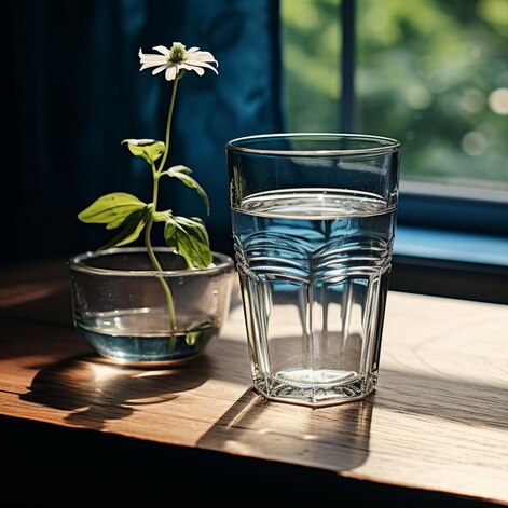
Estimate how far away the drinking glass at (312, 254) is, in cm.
74.0
